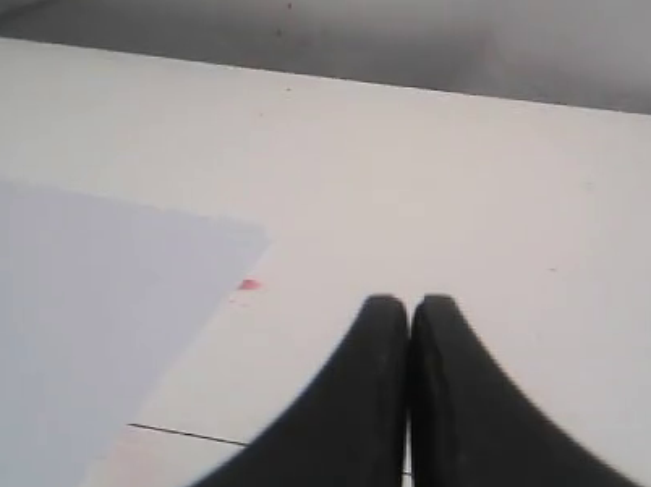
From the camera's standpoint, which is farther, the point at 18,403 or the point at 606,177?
the point at 606,177

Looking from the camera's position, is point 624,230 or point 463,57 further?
point 463,57

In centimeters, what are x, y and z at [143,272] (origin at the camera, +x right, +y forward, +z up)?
(-10.5, 47.9, -1.6)

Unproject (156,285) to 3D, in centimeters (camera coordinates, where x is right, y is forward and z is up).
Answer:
(-9.5, 46.9, -2.3)

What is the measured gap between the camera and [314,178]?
0.556m

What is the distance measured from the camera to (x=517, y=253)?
0.484 m

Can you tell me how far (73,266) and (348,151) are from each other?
207 millimetres

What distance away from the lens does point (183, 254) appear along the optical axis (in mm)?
490

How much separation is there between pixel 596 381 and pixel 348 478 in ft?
1.182

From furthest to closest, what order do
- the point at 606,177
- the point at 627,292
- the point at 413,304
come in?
the point at 606,177 > the point at 627,292 > the point at 413,304

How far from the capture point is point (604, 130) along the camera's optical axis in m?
0.607

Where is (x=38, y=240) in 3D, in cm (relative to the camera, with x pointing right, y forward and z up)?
(-17.3, 50.6, 0.3)

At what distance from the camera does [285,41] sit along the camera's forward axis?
769 mm

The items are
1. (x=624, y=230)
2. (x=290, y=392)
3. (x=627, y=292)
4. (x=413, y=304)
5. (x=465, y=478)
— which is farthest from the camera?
(x=624, y=230)

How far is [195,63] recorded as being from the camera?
2.321 ft

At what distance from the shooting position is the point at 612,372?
40.4 cm

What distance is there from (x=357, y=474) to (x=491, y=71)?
68.2cm

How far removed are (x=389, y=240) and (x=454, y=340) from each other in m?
0.398

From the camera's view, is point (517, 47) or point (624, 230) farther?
point (517, 47)

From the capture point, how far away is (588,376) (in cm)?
40.3

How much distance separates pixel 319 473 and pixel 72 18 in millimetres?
854

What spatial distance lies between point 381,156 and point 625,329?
0.223 metres

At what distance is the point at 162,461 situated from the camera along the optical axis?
1.223 ft
